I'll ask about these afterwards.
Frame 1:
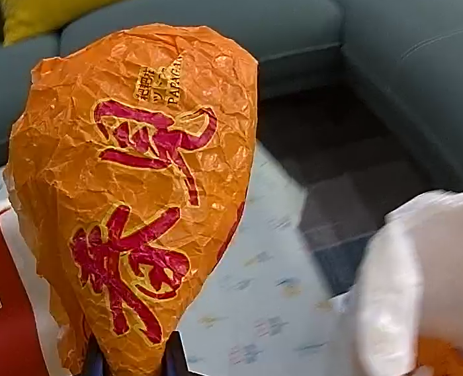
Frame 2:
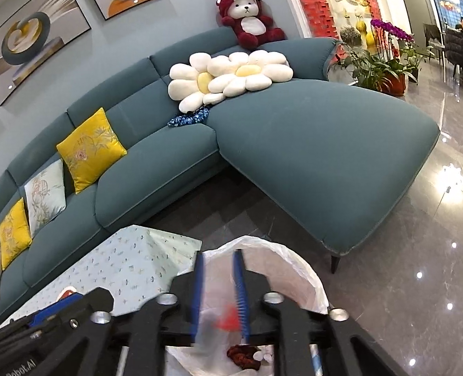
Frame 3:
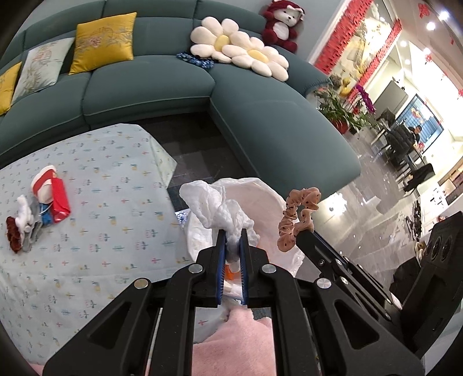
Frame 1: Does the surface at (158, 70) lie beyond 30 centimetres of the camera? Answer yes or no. no
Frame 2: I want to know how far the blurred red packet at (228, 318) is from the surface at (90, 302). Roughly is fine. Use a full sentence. distance from the blurred red packet at (228, 318) to the surface at (90, 302) is roughly 40 centimetres
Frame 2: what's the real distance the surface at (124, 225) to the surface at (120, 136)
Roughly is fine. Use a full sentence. The actual distance between the surface at (124, 225) and the surface at (120, 136) is close to 63 centimetres.
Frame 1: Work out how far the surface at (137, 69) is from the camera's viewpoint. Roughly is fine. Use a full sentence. The camera is separated from the surface at (137, 69) by 12 centimetres.
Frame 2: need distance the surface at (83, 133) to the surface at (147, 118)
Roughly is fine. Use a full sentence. The vector from the surface at (83, 133) to the surface at (147, 118) has a length of 44 centimetres.
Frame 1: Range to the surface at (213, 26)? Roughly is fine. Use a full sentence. The surface at (213, 26) sits 90 centimetres from the camera.
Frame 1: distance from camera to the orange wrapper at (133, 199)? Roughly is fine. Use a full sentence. The orange wrapper at (133, 199) sits 11 centimetres from the camera.
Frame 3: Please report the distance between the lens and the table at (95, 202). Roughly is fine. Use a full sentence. The range from the camera to the table at (95, 202) is 29 centimetres.
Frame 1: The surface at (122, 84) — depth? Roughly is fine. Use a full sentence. Seen from the camera, the surface at (122, 84) lies at a depth of 11 centimetres.
